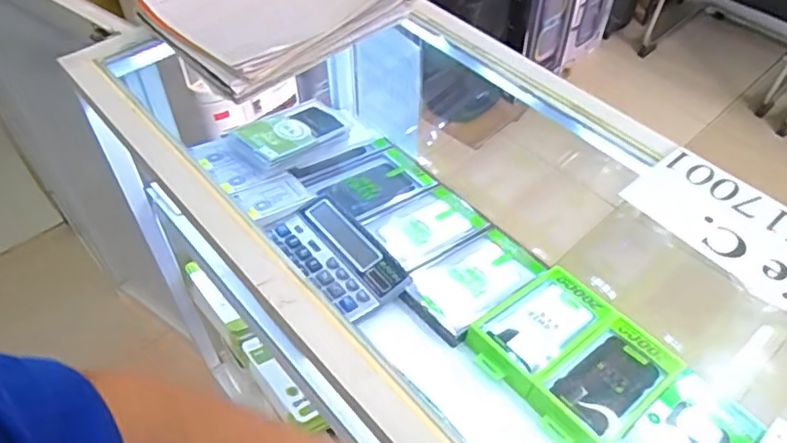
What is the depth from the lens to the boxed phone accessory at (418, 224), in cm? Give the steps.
Edges: (363, 225), (488, 223)
True size across the view ≈ 18.5 cm
Size in pixels = √((488 − 363)² + (225 − 223)²) = 125 px
Focal length ≈ 610 px
Depth = focal length × true size / size in pixels = 610 × 18.5 / 125 = 90.3 cm
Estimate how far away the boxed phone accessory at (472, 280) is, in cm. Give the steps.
Edges: (422, 320), (513, 241)
True size across the view ≈ 16.4 cm
Size in pixels = √((513 − 422)² + (320 − 241)²) = 121 px
Depth = focal length × true size / size in pixels = 610 × 16.4 / 121 = 82.7 cm
